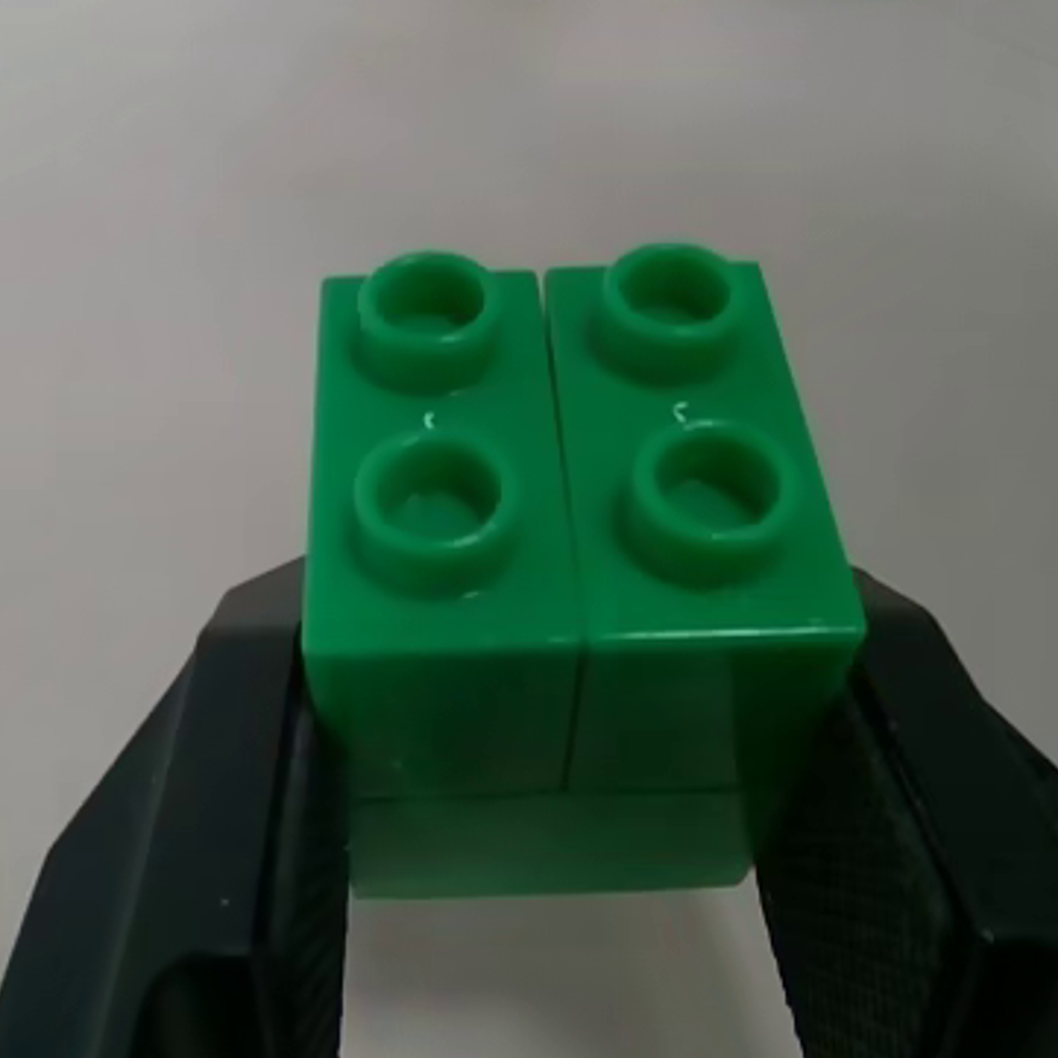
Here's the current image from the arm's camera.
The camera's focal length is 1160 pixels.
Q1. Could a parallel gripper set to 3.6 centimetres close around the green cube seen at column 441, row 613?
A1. Yes.

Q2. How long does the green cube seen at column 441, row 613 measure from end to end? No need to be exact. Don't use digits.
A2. Four centimetres.

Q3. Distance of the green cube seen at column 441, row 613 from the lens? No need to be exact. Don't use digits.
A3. Seven centimetres.

